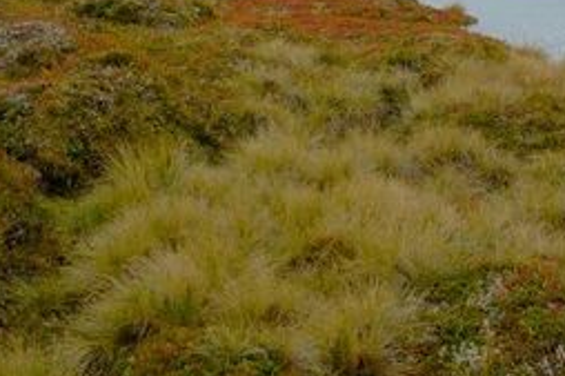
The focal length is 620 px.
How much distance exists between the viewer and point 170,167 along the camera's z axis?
28.9ft

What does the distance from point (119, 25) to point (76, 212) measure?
1244 cm

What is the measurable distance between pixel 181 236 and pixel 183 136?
3.29 meters

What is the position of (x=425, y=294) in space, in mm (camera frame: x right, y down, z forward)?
(1340, 968, 5794)

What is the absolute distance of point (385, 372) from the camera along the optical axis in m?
5.07

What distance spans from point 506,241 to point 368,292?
1645mm

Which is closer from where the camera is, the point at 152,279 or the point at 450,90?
the point at 152,279

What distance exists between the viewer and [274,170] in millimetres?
8999

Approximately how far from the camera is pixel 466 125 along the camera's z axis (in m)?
10.6

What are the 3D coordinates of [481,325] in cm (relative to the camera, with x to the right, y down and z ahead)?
(166, 113, 517)

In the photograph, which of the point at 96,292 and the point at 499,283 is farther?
the point at 96,292

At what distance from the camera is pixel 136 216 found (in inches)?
288

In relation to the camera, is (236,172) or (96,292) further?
(236,172)

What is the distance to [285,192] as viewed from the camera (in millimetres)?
7848

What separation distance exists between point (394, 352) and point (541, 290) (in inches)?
53.9

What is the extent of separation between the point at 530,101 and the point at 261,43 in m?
7.75

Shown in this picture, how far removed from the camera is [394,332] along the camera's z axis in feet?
17.3

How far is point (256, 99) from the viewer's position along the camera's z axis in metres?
12.1

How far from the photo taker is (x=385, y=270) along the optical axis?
6.08 m

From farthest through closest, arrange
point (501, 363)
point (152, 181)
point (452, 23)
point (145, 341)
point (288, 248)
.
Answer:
point (452, 23) > point (152, 181) > point (288, 248) > point (145, 341) > point (501, 363)

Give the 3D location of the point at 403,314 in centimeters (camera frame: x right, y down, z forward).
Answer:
(105, 106, 540)

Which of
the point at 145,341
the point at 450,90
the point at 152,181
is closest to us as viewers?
the point at 145,341

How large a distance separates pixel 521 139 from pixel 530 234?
394cm
